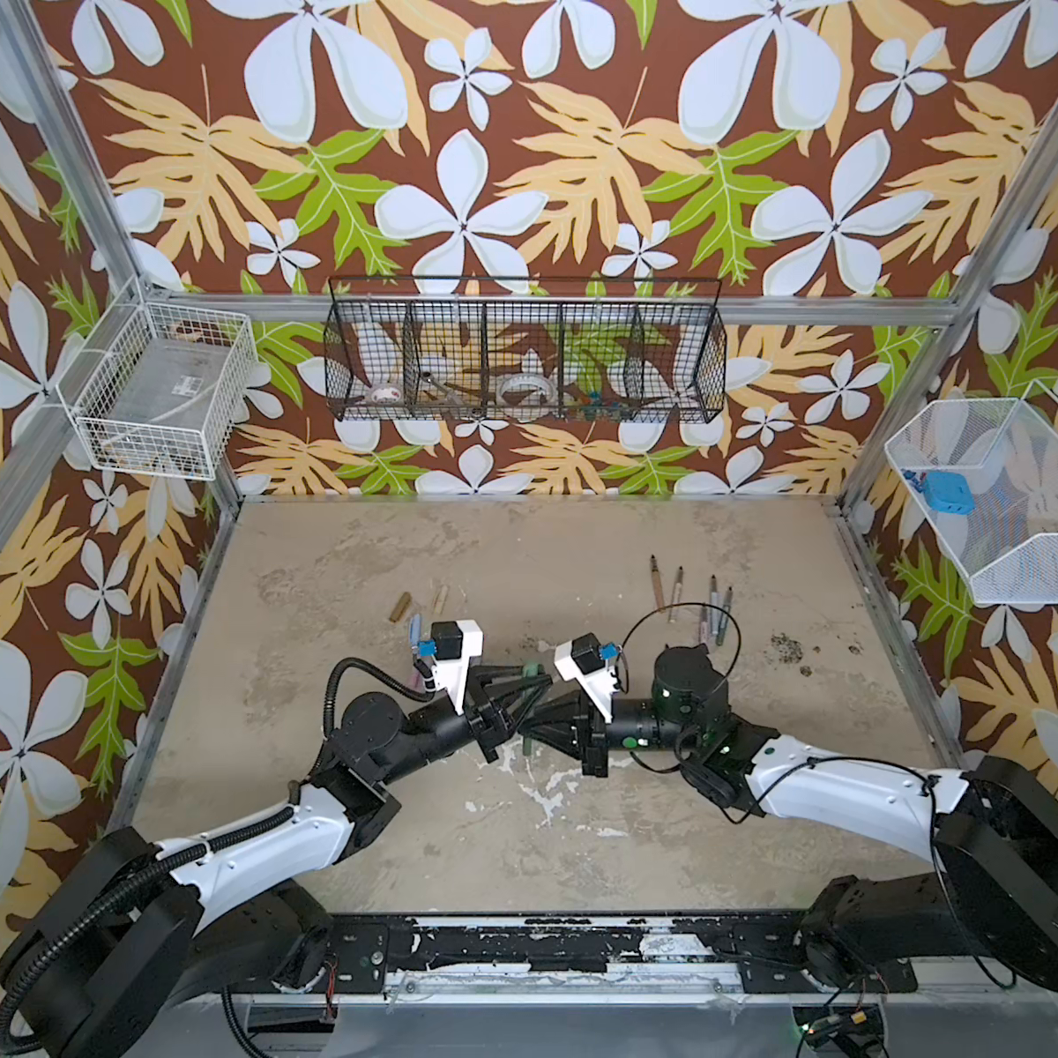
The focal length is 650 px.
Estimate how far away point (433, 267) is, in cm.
90.9
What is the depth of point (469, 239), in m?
0.883
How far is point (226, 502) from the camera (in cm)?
124.0
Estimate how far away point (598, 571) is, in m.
1.122
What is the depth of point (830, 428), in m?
1.141
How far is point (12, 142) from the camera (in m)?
0.712
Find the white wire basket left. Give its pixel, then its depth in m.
(165, 388), 0.873 m
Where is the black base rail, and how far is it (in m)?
(414, 952), 0.763 m
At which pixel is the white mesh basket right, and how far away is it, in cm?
(1017, 495), 84.8 cm
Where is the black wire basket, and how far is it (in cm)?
(525, 350), 100.1 cm
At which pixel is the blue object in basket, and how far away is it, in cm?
(945, 491), 87.1 cm
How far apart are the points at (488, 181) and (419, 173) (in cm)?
8.7
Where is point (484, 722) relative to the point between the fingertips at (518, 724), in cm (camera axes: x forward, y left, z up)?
-9.2, 3.6, 2.5
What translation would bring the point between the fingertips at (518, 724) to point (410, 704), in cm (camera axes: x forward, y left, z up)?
-4.6, 11.7, 3.3
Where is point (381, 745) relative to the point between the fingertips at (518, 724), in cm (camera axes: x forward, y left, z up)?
-15.2, 12.7, 1.9
